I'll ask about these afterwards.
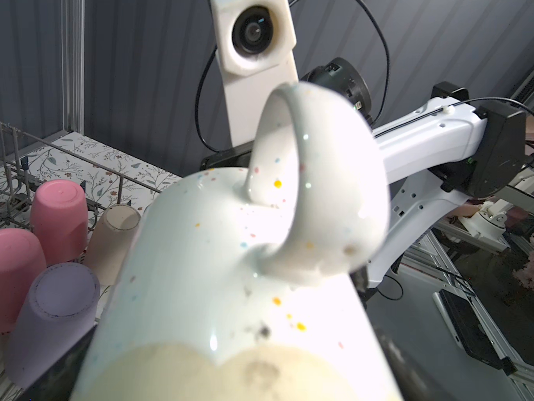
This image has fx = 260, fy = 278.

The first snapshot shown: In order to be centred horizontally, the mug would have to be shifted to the right.
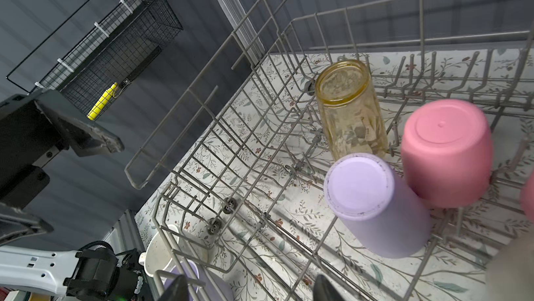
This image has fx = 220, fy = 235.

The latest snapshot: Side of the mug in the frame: right.
